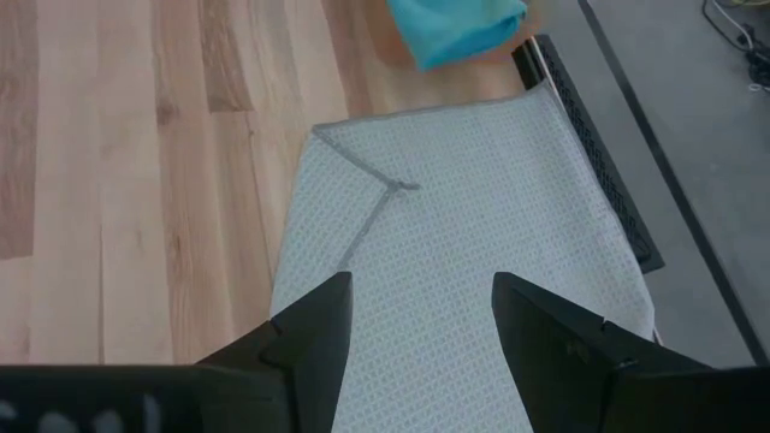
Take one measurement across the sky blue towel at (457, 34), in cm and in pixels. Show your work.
Actual size ≈ 11.7 cm
Opposite edges: (402, 34), (511, 34)
Size in the image = 511 - 402 = 109 px
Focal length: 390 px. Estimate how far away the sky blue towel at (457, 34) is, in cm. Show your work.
Distance = focal length · actual size / size in the image = 390 · 11.7 / 109 = 41.9 cm
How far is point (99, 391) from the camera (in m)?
0.035
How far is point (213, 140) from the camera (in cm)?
35.1
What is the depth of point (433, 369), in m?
0.329
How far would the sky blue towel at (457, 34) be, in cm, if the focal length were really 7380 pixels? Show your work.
Distance = focal length · actual size / size in the image = 7380 · 11.7 / 109 = 792.2 cm
